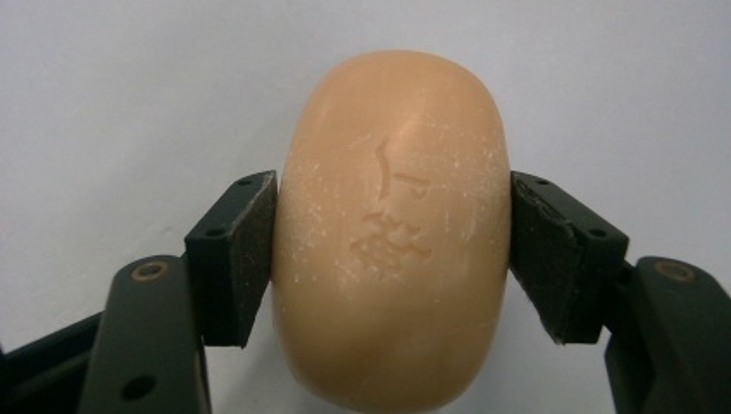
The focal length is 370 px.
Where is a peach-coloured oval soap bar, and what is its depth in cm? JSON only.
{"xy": [392, 233], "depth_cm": 7.9}
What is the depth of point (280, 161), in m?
0.130
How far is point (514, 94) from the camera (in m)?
0.137
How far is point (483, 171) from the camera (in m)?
0.090
